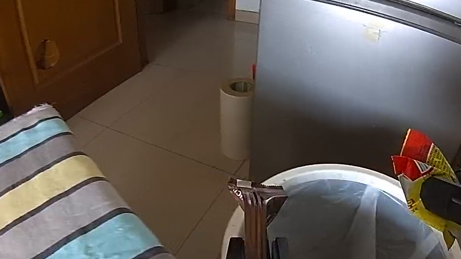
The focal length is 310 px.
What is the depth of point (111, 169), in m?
0.99
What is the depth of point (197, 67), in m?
1.62
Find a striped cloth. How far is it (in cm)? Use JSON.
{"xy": [12, 217], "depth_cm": 21.3}
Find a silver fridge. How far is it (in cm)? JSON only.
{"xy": [366, 65], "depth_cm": 54.3}
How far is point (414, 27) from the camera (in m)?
0.46
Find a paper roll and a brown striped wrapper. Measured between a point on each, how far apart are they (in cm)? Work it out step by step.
Paper roll: at (237, 121), depth ≈ 95.5 cm
Brown striped wrapper: at (256, 217), depth ≈ 11.9 cm
Offset in the image plane ≈ 17.3 cm
Depth offset = 95.5 − 11.9 = 83.6 cm
Distance = √(offset in the image plane² + depth offset²) = √(17.3² + 83.6²) = 85.4 cm
